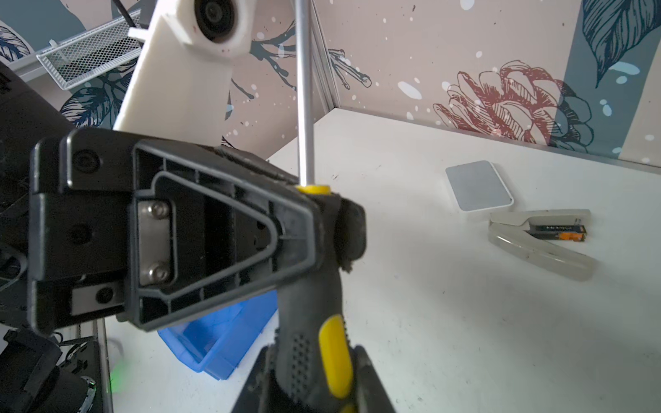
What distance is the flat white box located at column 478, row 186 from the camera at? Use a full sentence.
The z-distance from the camera to the flat white box located at column 478, row 186 is 16.9 inches.
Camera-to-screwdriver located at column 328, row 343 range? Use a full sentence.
The range from the camera to the screwdriver located at column 328, row 343 is 3.0 inches.
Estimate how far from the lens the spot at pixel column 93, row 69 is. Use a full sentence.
In camera coordinates, the spot at pixel column 93, row 69 has a depth of 18.0 inches.
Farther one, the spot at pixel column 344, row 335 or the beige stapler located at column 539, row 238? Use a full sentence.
Between the spot at pixel column 344, row 335 and the beige stapler located at column 539, row 238, the object deeper in the scene is the beige stapler located at column 539, row 238.
